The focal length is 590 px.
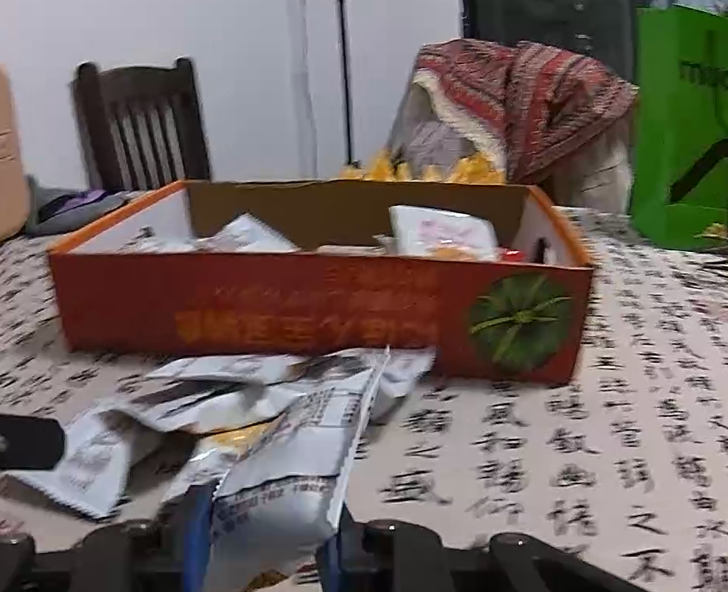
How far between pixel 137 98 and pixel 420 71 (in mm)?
614

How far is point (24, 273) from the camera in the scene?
50.7 cm

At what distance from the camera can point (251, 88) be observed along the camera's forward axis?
1674 millimetres

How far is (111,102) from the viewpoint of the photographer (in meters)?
0.985

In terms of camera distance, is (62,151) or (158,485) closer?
(158,485)

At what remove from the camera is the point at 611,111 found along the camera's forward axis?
1.134m

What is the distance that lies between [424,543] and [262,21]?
1.903 metres

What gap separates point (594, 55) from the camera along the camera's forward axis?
74.05 inches

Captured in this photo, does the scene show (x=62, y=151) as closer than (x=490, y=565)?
No

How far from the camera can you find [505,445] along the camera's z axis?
0.270 meters

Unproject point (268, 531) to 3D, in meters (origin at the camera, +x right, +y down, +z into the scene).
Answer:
(-0.018, 0.047, 0.110)

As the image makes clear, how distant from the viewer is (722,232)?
48.5cm

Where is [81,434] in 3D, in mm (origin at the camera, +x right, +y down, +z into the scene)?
(-129, 63, 242)

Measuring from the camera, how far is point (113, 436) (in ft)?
0.789

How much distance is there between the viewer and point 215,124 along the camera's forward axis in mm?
1478

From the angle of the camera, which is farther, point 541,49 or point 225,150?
point 225,150

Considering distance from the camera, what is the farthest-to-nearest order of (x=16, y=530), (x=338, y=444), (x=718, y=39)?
(x=718, y=39) > (x=16, y=530) > (x=338, y=444)

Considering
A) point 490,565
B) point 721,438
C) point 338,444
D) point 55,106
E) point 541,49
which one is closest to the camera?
point 490,565

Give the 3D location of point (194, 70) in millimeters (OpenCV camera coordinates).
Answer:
(-372, -533, 1258)

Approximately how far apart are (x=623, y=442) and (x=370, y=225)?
0.318m

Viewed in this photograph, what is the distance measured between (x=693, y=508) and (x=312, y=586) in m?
0.172

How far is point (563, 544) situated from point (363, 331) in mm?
161

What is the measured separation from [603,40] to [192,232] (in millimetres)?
1876
